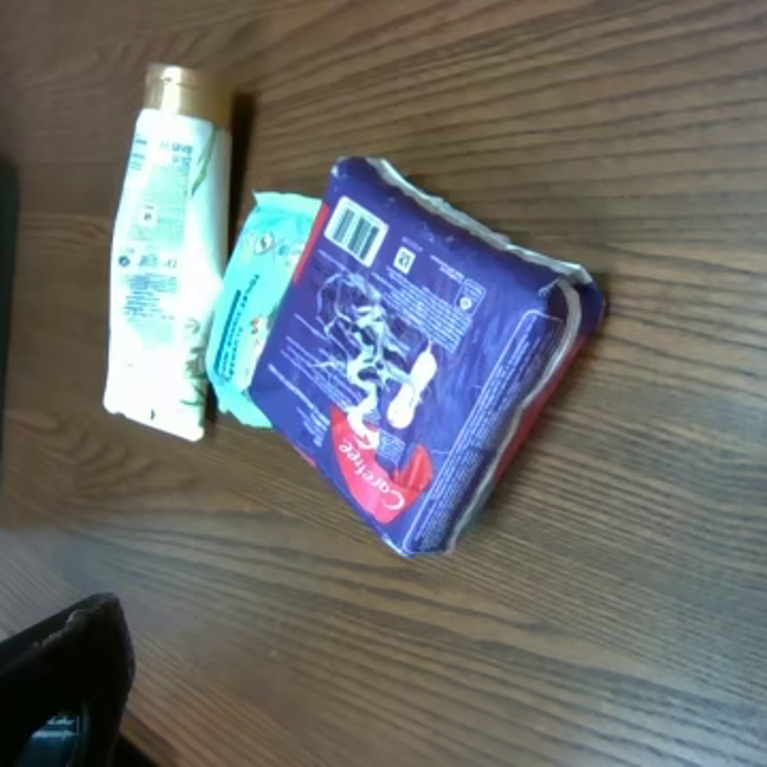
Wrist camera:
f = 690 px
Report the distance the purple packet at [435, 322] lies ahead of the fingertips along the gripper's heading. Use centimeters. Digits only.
17.4

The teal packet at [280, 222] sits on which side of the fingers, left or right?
left

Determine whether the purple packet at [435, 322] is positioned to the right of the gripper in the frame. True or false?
false

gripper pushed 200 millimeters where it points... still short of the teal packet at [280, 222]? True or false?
true

